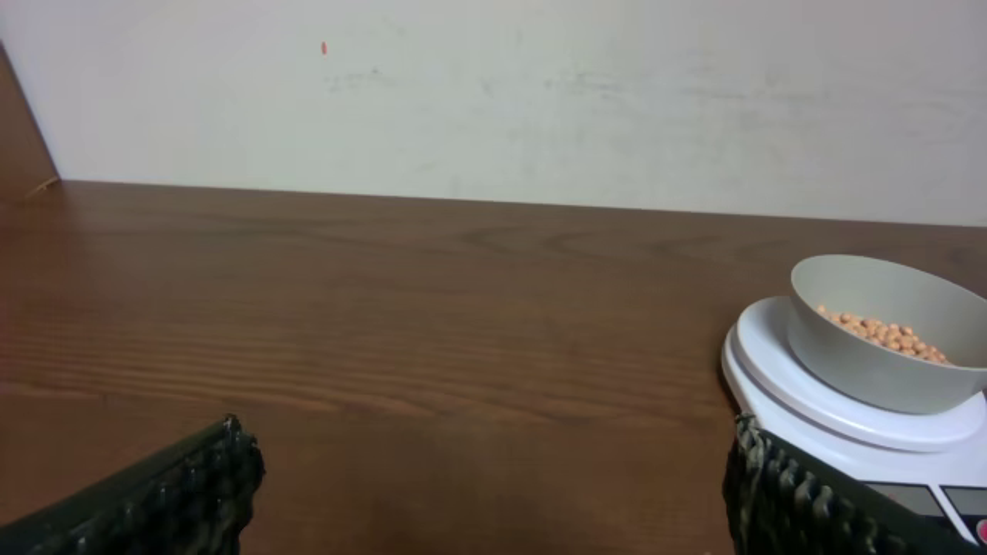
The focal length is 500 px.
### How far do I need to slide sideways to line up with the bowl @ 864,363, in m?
0.205 m to the right

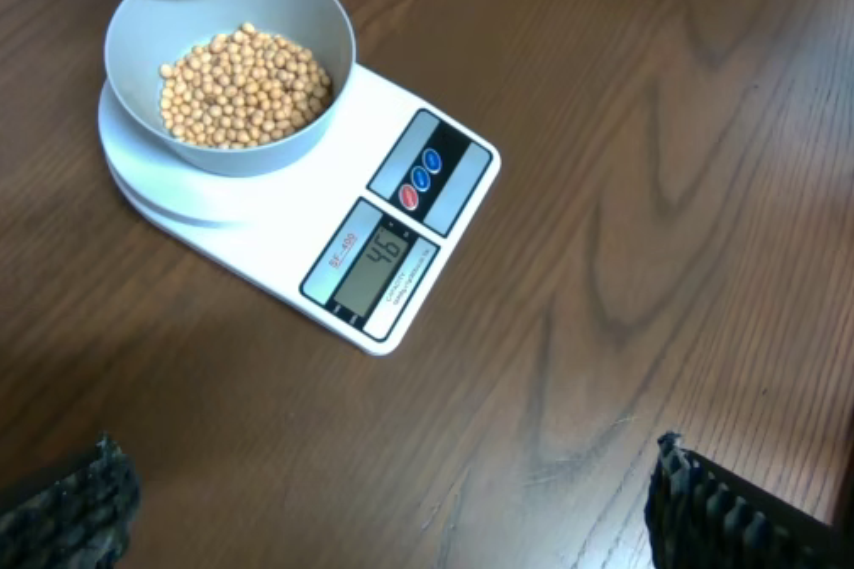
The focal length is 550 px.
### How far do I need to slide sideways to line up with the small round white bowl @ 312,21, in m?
0.047 m to the left

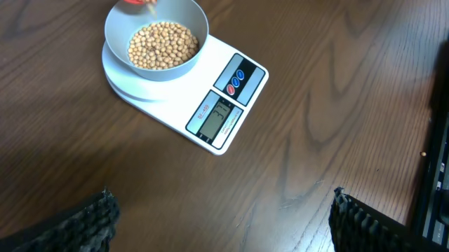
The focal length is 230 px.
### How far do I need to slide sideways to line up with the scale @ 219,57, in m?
0.010 m to the left

